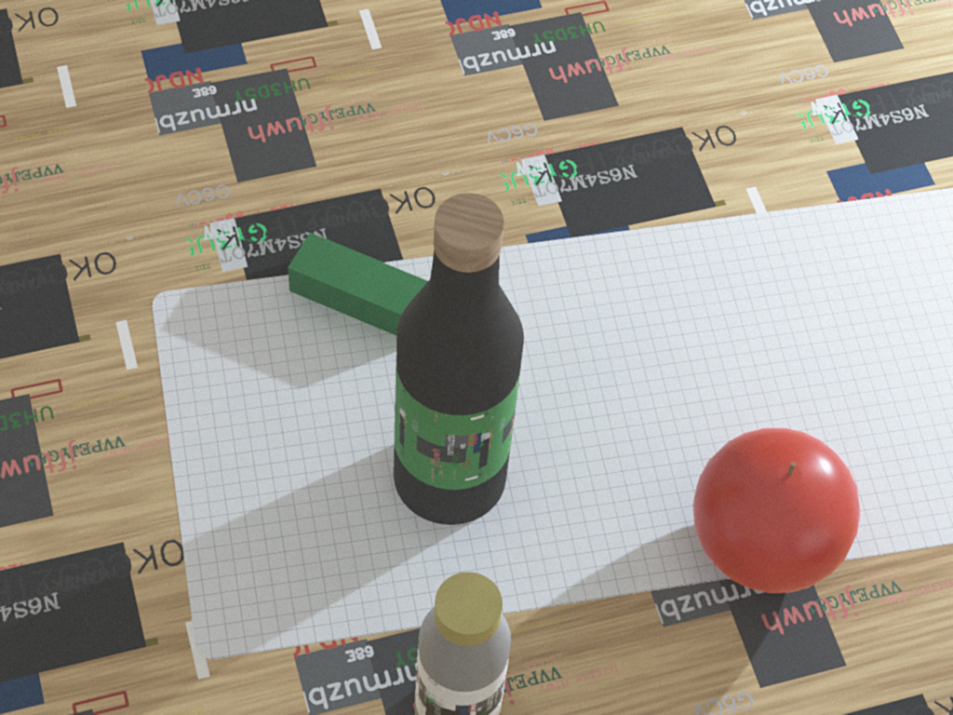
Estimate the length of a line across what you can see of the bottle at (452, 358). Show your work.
Actual span: about 5.8 cm
Edge pixels: (397, 356), (521, 361)
Span in pixels = sqrt((521 - 397)^2 + (361 - 356)^2) = 124 px
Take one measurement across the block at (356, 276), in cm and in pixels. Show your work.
Actual span: about 3.4 cm
Edge pixels: (342, 312), (365, 255)
Span in pixels = sqrt((365 - 342)^2 + (312 - 255)^2) = 61 px
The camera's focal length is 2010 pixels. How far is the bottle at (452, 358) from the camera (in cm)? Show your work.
Distance from the camera = focal length * actual span / span in pixels = 2010 * 5.8 / 124 = 94.0 cm
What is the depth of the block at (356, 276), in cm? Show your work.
Distance from the camera = focal length * actual span / span in pixels = 2010 * 3.4 / 61 = 112.0 cm
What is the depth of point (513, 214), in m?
1.152
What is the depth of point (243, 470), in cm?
105.7
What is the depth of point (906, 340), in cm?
111.9
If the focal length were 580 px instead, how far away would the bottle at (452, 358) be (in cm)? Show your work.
Distance from the camera = focal length * actual span / span in pixels = 580 * 5.8 / 124 = 27.1 cm
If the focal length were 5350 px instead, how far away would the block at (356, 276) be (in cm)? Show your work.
Distance from the camera = focal length * actual span / span in pixels = 5350 * 3.4 / 61 = 298.2 cm
